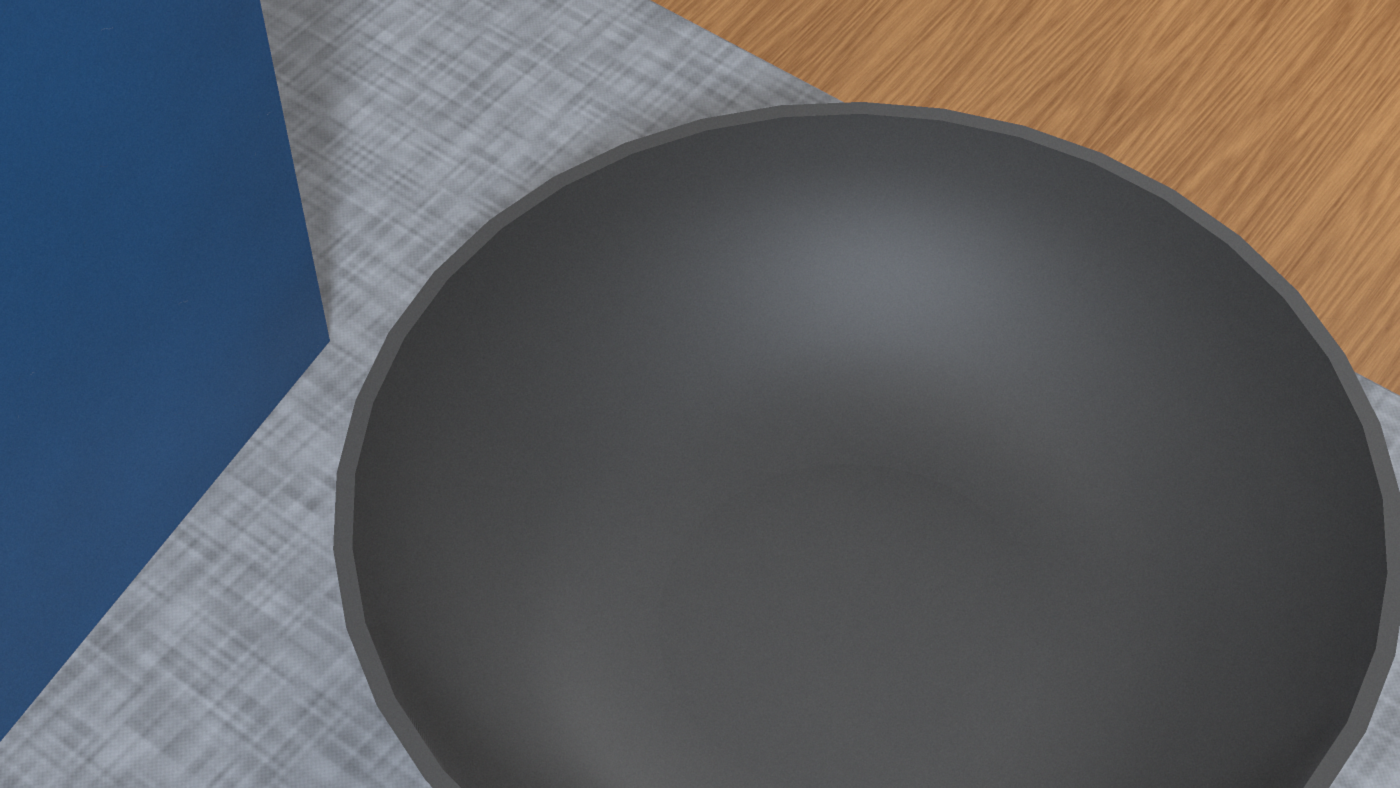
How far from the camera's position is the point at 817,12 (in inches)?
70.53

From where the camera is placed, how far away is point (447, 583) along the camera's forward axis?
1.312ft

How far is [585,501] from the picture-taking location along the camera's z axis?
42.5cm

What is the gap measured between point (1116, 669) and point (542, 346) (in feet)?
0.378

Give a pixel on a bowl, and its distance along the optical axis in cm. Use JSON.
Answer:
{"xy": [866, 478], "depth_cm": 43.3}

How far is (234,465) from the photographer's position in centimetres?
44.0

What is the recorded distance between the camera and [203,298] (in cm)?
40.9

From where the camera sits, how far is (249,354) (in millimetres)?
431

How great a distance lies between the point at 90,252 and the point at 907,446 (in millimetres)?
151

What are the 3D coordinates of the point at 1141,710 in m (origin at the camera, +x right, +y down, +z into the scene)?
(0.074, 0.053, 0.400)

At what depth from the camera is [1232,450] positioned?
41.4 cm

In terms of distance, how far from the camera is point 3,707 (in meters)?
0.402

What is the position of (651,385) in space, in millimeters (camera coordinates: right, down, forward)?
(-9, -2, 437)

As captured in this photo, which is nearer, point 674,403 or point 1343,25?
point 674,403

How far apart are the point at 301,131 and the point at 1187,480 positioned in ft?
0.641

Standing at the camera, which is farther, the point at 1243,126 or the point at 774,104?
the point at 1243,126

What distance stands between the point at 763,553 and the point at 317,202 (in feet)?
0.407

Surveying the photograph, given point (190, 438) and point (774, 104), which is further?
point (774, 104)
